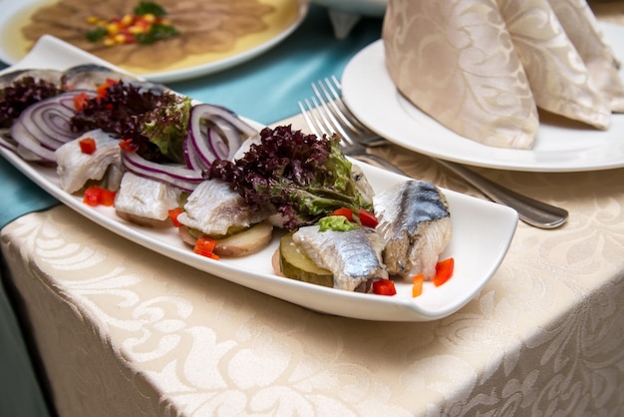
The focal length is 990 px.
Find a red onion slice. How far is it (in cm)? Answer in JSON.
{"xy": [46, 125], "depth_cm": 65.1}
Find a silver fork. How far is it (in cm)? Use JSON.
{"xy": [365, 138], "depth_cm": 66.5}
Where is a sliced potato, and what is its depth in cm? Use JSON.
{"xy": [245, 240], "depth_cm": 54.4}
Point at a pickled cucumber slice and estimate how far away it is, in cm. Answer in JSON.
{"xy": [301, 264], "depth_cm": 50.3}
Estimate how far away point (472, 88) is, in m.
0.627
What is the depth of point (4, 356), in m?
0.662
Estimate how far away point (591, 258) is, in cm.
54.0
